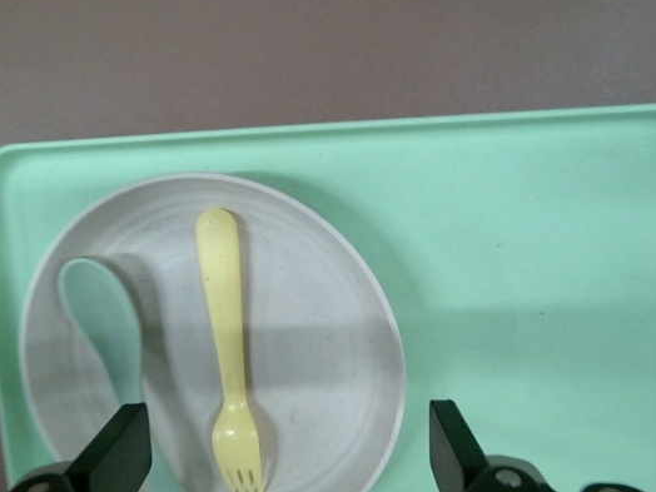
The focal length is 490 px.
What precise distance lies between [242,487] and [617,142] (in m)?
0.26

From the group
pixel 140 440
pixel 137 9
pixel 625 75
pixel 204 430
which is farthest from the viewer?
pixel 204 430

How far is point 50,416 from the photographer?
258 millimetres

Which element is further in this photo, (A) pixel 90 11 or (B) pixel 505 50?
(A) pixel 90 11

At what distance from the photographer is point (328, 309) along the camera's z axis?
0.25 m

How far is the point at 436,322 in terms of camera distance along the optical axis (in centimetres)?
24.5

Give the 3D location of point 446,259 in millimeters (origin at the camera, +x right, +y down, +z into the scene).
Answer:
(58, 7, 240)

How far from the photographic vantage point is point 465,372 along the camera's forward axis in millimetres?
247

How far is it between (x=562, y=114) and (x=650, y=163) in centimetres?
4.6

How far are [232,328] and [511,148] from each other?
164 mm

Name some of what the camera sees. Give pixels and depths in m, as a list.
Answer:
- small pale-yellow plastic fork (227, 346): 0.251 m
- grey-green spoon (108, 322): 0.249 m

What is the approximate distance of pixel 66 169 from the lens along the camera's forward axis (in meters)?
0.26

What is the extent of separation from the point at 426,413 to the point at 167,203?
17.1 centimetres

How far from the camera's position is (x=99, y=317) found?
9.81 inches

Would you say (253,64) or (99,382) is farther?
(99,382)

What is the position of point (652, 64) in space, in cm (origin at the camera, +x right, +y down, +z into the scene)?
(14.7, -8.2, 21.7)

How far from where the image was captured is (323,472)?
0.26 meters

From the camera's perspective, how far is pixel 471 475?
115 mm
